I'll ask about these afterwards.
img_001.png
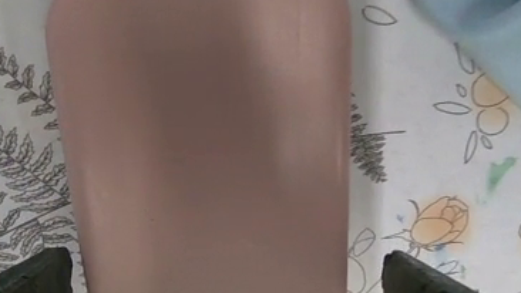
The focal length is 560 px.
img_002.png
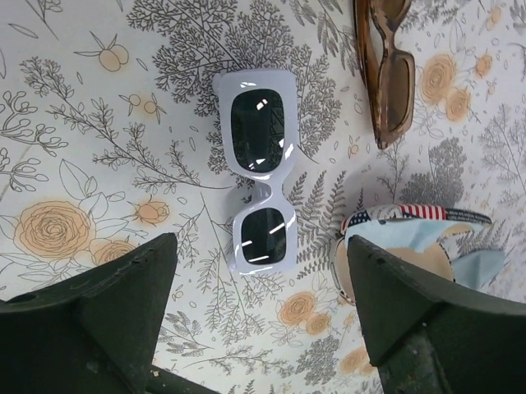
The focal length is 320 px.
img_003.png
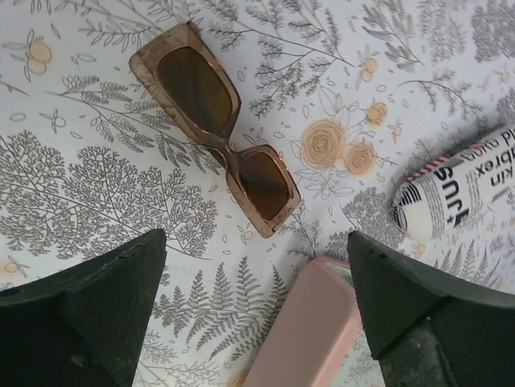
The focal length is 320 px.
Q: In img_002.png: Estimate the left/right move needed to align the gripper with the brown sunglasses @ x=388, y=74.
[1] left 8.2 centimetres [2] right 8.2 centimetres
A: 2
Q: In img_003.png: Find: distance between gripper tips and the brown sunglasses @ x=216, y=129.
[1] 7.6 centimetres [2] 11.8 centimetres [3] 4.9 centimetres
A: 1
